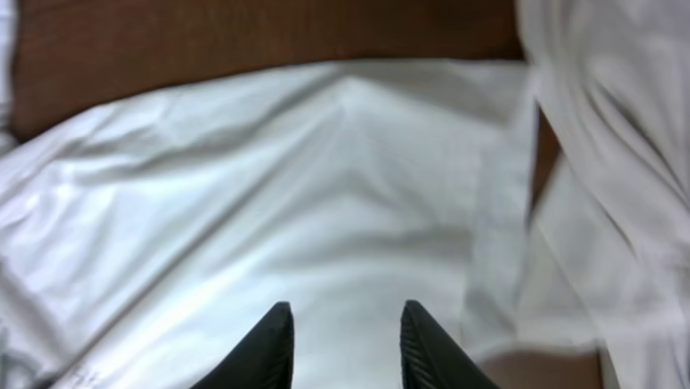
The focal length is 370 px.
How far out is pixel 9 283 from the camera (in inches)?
10.49

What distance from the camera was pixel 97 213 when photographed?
243 millimetres

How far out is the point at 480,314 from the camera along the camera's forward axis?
23.0 centimetres

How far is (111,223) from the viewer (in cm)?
24.3

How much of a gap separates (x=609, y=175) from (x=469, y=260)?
90mm

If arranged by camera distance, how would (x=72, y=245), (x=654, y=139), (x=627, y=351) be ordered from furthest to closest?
1. (x=72, y=245)
2. (x=627, y=351)
3. (x=654, y=139)

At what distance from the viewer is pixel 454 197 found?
217 mm

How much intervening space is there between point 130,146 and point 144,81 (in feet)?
0.14

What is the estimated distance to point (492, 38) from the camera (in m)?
0.20

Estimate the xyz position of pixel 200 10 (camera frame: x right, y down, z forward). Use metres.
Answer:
(-0.083, -0.105, 0.211)

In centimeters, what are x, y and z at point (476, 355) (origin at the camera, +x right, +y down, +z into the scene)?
(8.5, 10.4, 23.7)

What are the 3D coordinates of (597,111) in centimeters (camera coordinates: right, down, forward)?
(13.4, -4.4, 19.4)

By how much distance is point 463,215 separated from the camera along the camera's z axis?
21.9 centimetres

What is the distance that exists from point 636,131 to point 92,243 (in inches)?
13.25

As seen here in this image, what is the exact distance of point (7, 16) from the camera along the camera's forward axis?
224 millimetres

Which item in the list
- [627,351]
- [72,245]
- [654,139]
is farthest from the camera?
[72,245]

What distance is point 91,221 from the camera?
0.24 meters

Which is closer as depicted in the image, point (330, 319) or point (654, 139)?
point (654, 139)

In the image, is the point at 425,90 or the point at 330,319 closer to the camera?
the point at 425,90

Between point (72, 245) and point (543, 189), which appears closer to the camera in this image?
point (543, 189)

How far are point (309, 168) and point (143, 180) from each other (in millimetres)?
107

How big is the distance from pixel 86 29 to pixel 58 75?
0.116ft

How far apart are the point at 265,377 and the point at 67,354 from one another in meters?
0.29
